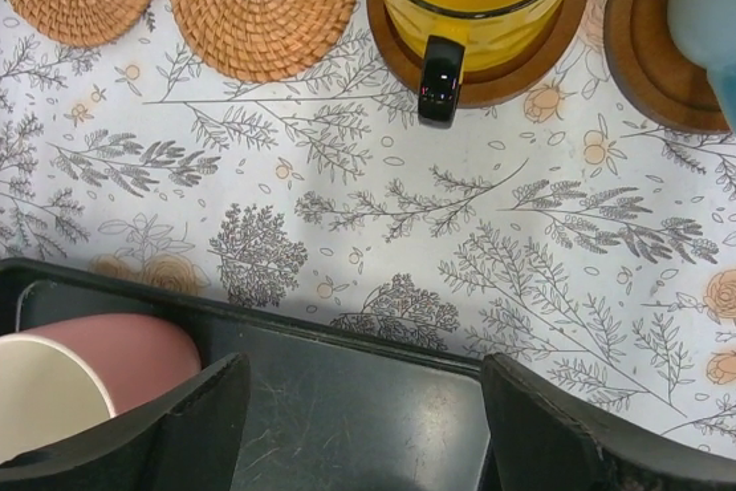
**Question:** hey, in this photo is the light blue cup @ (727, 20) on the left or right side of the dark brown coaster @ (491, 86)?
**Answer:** right

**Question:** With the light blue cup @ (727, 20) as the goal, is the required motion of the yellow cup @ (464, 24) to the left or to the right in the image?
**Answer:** right

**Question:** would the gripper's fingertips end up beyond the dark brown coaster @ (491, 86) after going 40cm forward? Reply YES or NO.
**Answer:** YES

